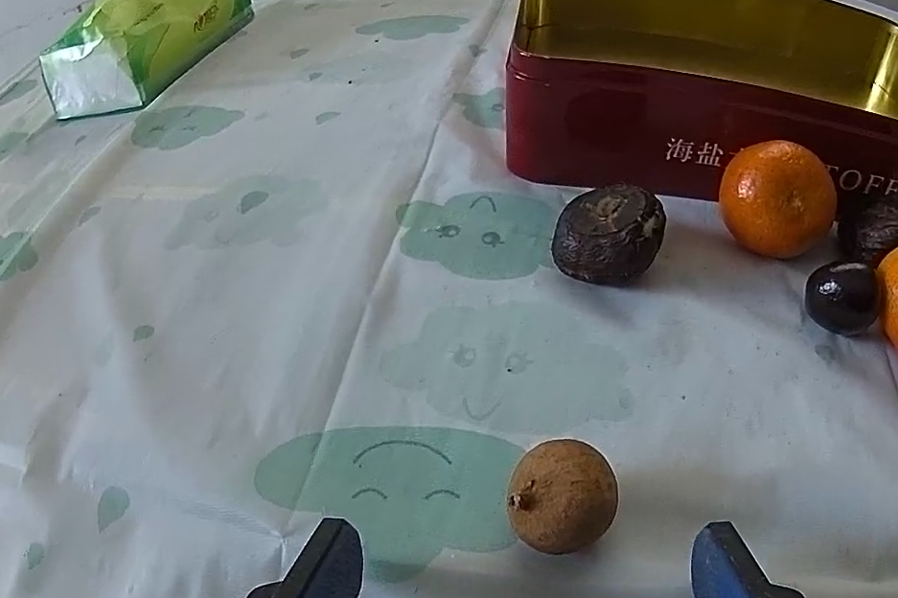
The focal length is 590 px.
In terms of depth, which comes first from the camera: the lone brown fruit or the green tissue pack?
the lone brown fruit

Find the distance between the red toffee tin and the camera.
~20 centimetres

The green tissue pack located at (149, 16) from the red toffee tin located at (599, 135), distance?
~28 centimetres

